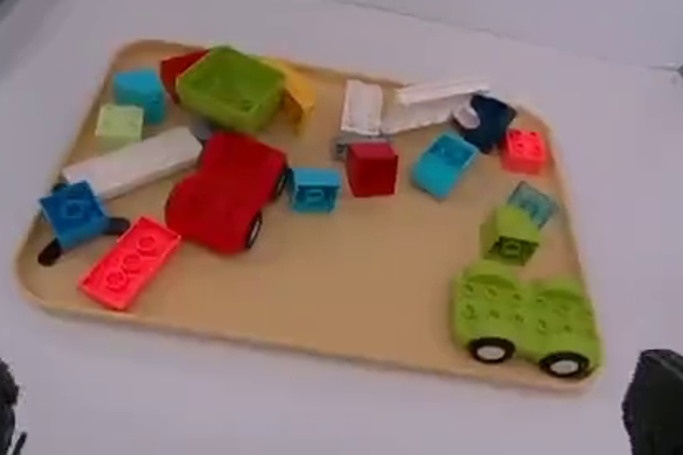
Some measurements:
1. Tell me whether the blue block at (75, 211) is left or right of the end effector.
left
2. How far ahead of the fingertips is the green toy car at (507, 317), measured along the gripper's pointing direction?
25.3 centimeters
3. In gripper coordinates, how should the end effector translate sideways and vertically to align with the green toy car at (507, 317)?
right by 11.6 centimeters, then down by 19.9 centimeters
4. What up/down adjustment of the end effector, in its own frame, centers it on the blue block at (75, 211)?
down by 13.9 centimeters
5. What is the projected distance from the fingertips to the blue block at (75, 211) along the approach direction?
28.0 centimeters
